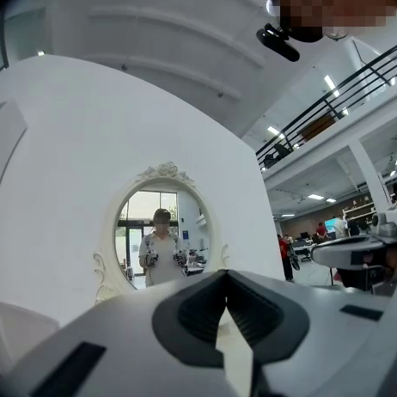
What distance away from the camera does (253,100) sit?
3.309 meters

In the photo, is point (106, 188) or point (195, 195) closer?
point (106, 188)

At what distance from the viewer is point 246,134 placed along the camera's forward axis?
4.412 m

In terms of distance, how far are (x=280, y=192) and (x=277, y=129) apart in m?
2.545

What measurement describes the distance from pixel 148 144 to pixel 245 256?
0.835 metres

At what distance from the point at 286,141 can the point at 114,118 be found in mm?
3109

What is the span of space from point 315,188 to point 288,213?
6.745ft

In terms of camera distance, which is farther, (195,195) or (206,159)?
(206,159)

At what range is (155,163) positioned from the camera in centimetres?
66.8

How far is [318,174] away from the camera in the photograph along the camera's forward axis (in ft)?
7.818

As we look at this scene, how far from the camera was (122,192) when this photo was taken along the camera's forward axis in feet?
1.811

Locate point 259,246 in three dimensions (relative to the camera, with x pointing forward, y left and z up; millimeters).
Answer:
(737, -388, -316)

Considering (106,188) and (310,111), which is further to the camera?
(310,111)

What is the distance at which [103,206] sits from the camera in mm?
506

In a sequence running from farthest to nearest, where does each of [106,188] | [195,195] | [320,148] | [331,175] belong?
[331,175] > [320,148] > [195,195] > [106,188]

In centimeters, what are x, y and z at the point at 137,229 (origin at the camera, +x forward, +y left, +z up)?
(55.6, 27.4, -13.1)

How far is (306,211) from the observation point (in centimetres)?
447.4

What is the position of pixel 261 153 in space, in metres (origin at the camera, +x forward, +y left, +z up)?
(3.414, -1.811, 1.362)

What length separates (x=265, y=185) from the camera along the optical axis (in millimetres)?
2912

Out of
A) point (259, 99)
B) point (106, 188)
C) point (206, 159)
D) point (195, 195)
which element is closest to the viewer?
point (106, 188)

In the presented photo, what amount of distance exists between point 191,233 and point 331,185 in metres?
4.798

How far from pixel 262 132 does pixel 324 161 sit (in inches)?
122.07

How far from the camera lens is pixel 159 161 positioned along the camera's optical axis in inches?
26.68
